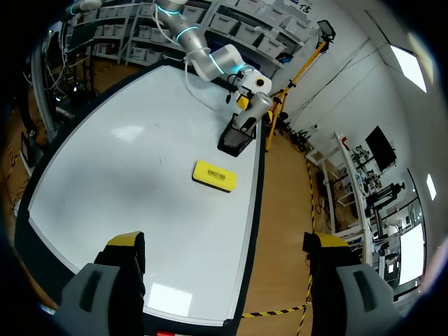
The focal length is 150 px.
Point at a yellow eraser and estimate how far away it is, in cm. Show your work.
Location: (207, 174)
Edges: (194, 169), (235, 184)
Size in the image = sqrt((235 - 194)^2 + (184 - 169)^2) = 44 px
Actual size: about 10.8 cm
Distance from the camera = focal length * actual size / size in the image = 150 * 10.8 / 44 = 36.8 cm
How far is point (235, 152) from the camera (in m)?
0.451
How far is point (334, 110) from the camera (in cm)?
201.9
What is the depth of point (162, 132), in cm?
38.3
